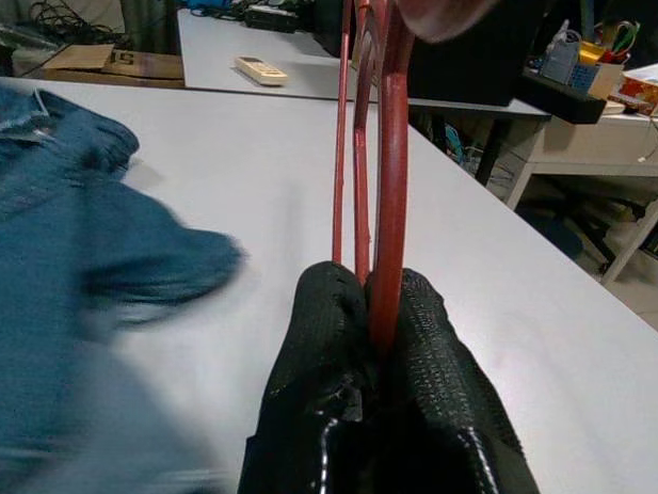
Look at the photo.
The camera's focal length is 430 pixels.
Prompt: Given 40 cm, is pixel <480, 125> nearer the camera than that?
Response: no

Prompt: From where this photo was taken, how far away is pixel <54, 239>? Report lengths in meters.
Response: 0.208 m

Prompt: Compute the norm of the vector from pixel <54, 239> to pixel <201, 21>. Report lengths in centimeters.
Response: 100.2 cm

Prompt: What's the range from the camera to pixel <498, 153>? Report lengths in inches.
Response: 35.8 in

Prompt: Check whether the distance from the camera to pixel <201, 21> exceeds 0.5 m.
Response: yes

